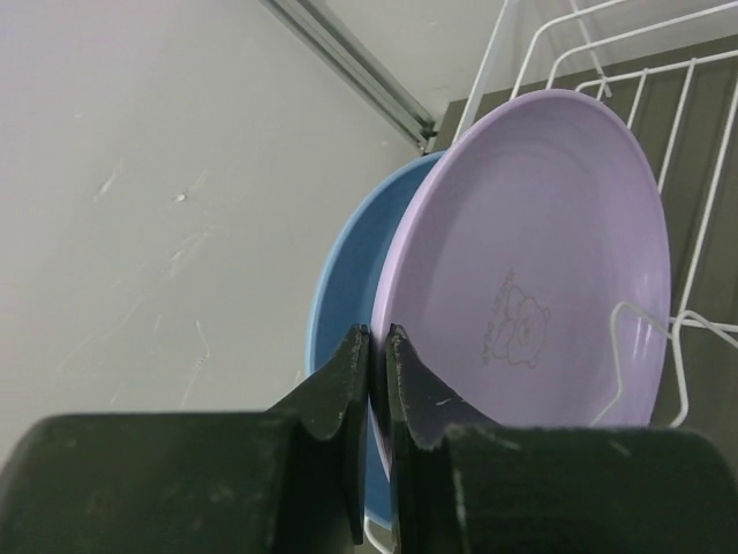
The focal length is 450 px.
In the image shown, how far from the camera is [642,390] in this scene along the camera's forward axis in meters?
0.23

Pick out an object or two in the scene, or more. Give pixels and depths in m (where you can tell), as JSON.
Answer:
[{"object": "lavender plate", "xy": [554, 255], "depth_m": 0.191}, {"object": "blue plate", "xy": [352, 264]}, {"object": "white wire dish rack", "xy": [693, 317]}]

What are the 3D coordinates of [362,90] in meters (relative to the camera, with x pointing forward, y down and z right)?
(0.503, -0.209, -0.014)

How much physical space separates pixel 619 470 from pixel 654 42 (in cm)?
41.5

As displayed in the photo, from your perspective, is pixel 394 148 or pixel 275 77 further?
pixel 394 148

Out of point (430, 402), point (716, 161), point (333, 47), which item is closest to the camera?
point (430, 402)

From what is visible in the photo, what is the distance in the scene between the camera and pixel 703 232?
0.906 feet

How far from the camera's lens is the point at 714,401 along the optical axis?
243 mm

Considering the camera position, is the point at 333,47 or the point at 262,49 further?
the point at 333,47

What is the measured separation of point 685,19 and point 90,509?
1.366 feet

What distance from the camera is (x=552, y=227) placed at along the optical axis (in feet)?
0.62

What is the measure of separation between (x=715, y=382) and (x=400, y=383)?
0.24 metres

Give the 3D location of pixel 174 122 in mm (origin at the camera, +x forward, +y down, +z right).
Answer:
(385, -133, -172)

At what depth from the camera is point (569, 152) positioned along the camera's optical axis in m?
0.18

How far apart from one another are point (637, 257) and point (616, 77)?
217 millimetres

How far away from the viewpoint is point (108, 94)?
0.35 meters

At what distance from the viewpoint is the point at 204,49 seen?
39.3 cm

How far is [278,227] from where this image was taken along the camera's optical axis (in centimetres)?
46.0
